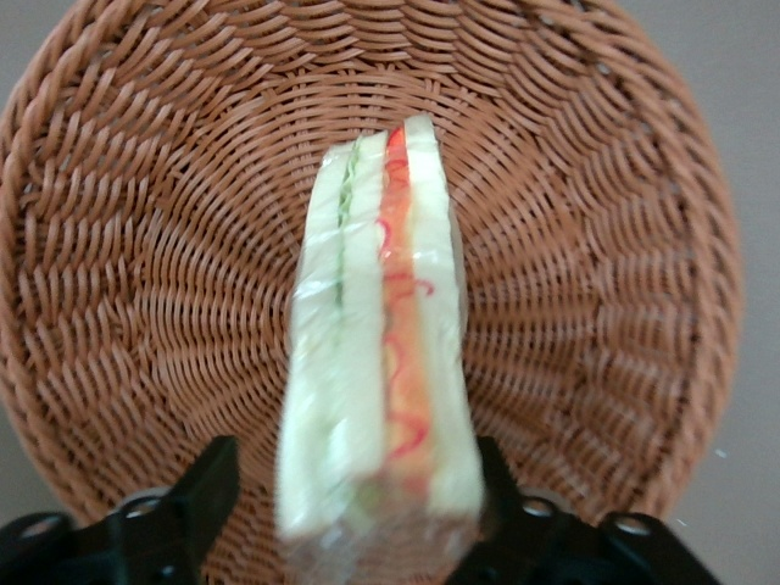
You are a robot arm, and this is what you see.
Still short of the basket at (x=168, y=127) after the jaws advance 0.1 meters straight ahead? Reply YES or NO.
NO

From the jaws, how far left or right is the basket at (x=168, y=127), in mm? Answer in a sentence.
The lateral shift required before the jaws line up with the basket at (x=168, y=127) is 84 millimeters to the left.

